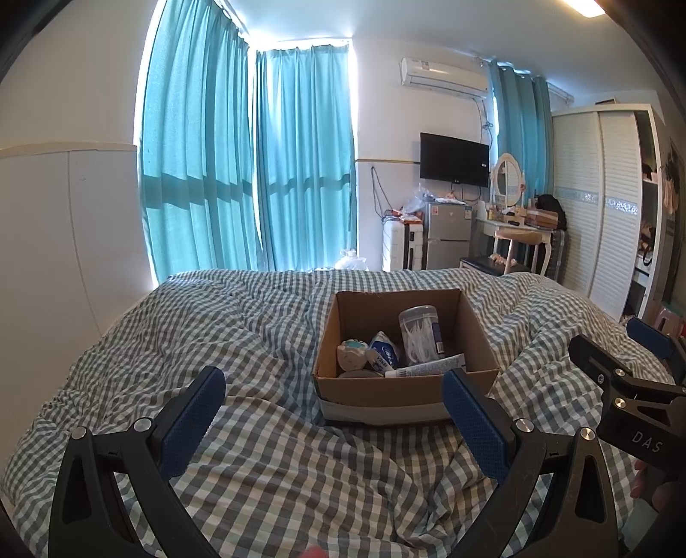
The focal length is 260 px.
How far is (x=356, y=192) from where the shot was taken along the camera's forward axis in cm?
226.8

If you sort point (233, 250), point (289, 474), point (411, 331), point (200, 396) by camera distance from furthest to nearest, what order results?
1. point (233, 250)
2. point (411, 331)
3. point (289, 474)
4. point (200, 396)

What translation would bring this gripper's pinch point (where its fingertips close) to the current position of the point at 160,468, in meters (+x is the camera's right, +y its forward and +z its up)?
(-0.049, -0.079, -0.015)

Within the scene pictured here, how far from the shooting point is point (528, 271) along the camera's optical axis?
1.509 meters

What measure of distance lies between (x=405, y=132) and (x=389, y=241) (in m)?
1.058

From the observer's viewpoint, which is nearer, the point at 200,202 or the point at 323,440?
the point at 323,440

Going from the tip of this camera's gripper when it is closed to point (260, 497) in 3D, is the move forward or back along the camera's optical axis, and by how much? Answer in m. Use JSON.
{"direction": "forward", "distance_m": 0.031}

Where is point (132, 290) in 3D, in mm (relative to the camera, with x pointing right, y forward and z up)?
(-680, 706, 13)

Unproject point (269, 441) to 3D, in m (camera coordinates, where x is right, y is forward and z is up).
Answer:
(-0.063, 0.228, -0.146)

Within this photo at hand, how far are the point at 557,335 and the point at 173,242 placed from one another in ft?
4.731

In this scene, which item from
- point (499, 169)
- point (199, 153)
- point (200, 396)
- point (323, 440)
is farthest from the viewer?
point (499, 169)

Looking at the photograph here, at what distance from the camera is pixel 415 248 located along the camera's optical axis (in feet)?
6.520

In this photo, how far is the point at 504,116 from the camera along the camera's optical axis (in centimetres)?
179.3

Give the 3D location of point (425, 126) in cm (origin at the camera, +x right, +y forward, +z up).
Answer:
(84.3, 195.1, 153.1)

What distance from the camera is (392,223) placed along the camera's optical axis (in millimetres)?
1964

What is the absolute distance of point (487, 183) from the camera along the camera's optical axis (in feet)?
6.836

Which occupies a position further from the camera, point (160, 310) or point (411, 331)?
point (160, 310)

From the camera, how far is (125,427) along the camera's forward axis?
0.771 ft

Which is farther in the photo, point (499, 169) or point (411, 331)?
point (499, 169)

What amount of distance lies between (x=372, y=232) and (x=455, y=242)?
2.519 feet

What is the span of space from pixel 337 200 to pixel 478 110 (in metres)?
1.766

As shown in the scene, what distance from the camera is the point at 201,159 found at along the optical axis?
1224 mm

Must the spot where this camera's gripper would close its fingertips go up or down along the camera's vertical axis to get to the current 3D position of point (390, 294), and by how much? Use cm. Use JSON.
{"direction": "up", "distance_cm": 3.5}

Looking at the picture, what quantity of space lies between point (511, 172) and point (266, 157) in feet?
7.905

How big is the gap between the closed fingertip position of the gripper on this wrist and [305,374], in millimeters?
285

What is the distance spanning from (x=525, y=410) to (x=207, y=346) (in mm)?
456

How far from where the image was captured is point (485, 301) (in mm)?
555
